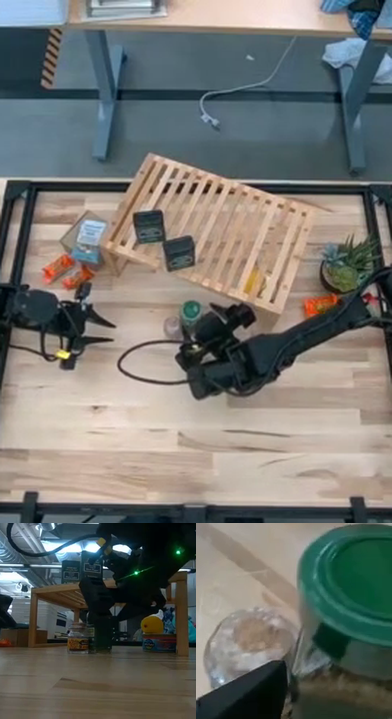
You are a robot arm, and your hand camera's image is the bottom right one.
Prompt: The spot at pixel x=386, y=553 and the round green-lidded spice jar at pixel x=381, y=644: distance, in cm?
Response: 2.9 centimeters

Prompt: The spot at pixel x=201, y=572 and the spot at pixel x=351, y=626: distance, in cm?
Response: 18.8 centimeters

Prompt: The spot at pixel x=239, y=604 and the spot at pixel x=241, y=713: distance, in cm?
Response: 14.3 centimeters

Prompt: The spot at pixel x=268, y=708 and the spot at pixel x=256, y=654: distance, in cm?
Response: 3.2 centimeters

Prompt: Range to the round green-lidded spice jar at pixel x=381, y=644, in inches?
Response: 2.5 inches

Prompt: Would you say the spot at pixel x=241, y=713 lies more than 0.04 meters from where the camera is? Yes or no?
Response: yes

